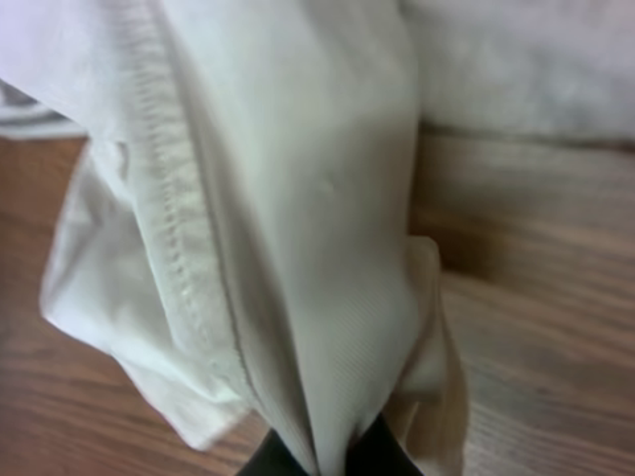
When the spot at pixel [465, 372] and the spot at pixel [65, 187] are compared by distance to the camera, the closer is the spot at pixel [465, 372].
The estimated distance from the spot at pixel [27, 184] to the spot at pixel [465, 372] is 12.7in.
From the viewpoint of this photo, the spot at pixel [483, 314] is 7.8in away.
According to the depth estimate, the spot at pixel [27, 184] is 12.5in from the camera.
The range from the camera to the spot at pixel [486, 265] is 7.7in.
